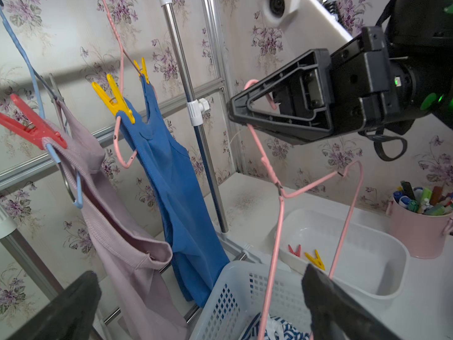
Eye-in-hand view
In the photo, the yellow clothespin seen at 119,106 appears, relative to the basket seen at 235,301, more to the left.
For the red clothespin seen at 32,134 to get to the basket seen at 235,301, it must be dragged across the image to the right.
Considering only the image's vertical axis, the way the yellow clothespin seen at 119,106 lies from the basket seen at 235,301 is up.
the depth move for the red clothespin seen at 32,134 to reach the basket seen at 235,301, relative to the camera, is farther
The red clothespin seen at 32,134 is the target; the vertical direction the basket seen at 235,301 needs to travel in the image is up.
